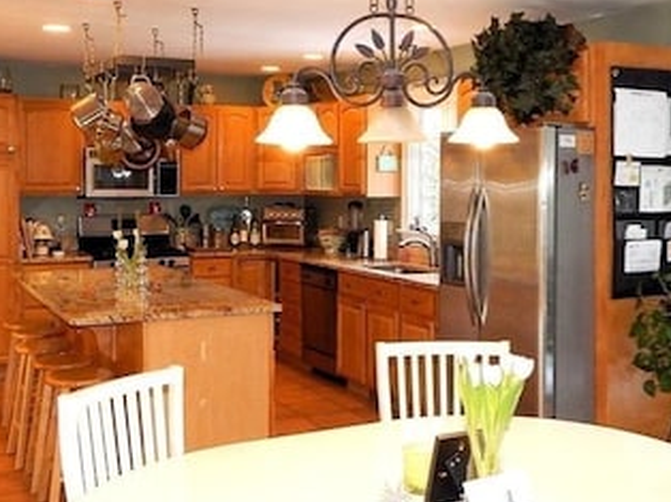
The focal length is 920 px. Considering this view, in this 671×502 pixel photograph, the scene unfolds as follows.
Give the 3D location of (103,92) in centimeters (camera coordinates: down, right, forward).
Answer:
(-88, -128, 509)

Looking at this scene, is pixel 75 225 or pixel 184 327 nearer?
pixel 184 327

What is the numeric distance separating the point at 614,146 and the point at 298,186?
398cm

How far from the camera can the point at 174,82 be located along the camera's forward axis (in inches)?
217

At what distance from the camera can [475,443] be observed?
6.73 feet

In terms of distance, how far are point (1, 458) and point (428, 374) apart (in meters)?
2.97

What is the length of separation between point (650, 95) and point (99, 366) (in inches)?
116

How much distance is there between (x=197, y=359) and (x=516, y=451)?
201 cm

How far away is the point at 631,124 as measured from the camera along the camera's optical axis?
166 inches

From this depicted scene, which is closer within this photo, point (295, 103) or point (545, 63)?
point (295, 103)

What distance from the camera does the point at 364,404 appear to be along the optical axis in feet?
20.0

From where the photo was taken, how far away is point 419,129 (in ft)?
7.86

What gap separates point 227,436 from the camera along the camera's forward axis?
4.31 m

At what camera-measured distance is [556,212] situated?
4194 mm

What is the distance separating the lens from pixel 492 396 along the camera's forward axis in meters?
2.01

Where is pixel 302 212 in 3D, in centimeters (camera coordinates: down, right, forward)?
(-34, -28, 797)

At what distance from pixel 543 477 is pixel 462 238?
2.59 metres

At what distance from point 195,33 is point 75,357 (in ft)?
7.05

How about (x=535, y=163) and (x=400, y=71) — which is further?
(x=535, y=163)

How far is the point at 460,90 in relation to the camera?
5341mm

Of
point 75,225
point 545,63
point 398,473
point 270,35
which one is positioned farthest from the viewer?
point 75,225

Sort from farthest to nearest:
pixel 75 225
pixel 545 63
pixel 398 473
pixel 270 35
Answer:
pixel 75 225 → pixel 270 35 → pixel 545 63 → pixel 398 473

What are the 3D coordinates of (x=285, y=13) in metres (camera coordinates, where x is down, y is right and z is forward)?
(-1.29, -0.27, 4.96)
